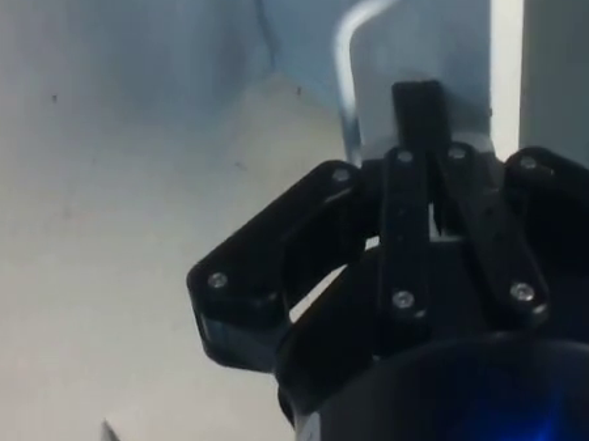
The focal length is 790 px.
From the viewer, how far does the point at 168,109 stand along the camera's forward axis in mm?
562

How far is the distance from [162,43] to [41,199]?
0.439 ft

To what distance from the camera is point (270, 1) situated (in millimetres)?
546

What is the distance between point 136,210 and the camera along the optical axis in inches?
23.37

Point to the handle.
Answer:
(344, 54)

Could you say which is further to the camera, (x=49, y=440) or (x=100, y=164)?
(x=49, y=440)

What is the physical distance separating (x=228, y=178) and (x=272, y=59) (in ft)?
0.326

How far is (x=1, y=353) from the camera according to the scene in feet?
1.960

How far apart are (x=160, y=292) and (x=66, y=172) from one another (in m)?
0.146

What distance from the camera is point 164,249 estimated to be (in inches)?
24.72

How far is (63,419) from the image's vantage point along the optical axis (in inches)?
26.23

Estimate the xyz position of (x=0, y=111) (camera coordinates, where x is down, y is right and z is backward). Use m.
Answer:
(-0.067, -0.181, -0.499)

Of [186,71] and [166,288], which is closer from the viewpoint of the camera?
[186,71]

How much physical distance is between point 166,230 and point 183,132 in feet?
0.275

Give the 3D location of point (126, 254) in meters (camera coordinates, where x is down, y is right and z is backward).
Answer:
(0.026, -0.128, -0.610)

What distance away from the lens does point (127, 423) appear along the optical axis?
71.1 centimetres

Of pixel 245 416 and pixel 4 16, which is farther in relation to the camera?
pixel 245 416

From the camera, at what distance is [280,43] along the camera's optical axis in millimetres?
568
